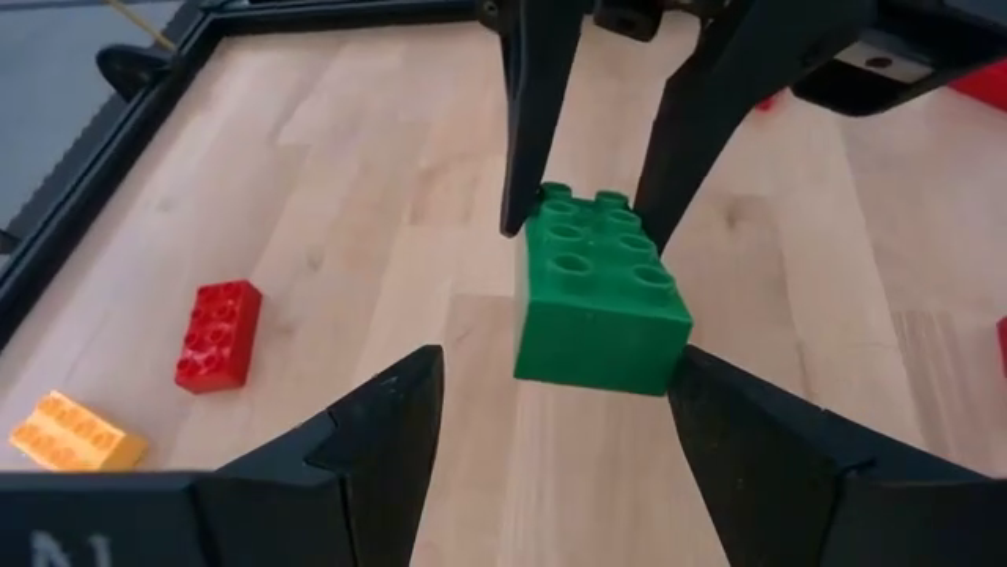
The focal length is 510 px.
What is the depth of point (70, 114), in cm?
211.2
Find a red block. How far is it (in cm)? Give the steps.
Pixel: (211, 369)
Edge pixels: (207, 390), (229, 282)
Span in pixels = √((229 - 207)² + (390 - 282)²) = 110 px
Actual span ≈ 6.6 cm
Depth = focal length · actual span / span in pixels = 510 · 6.6 / 110 = 30.6 cm
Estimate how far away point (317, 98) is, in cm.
43.4
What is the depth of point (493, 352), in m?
0.286
